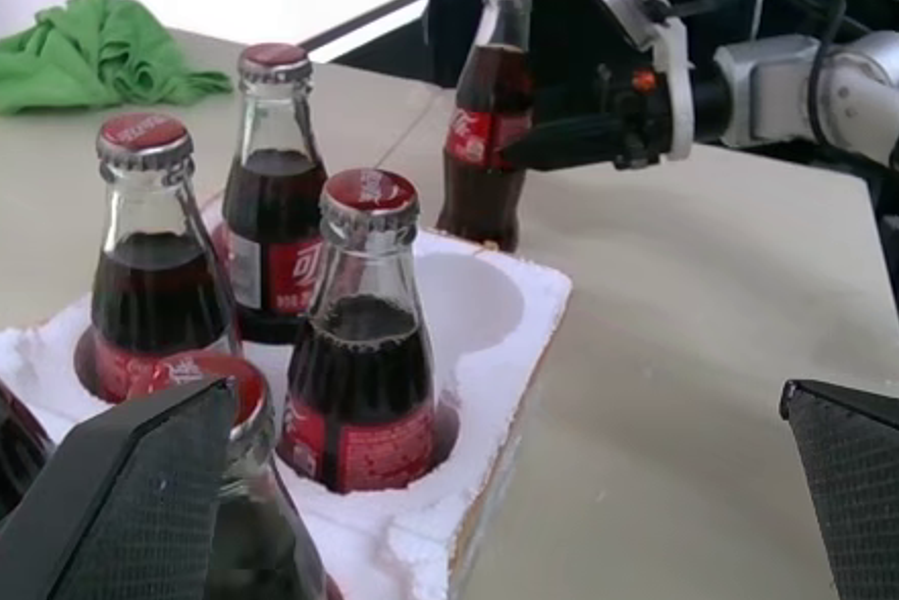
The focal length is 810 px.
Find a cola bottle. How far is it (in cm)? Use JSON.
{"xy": [494, 90], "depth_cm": 46.2}
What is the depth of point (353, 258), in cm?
24.0
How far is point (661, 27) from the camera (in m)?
0.434
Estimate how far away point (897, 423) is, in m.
0.082
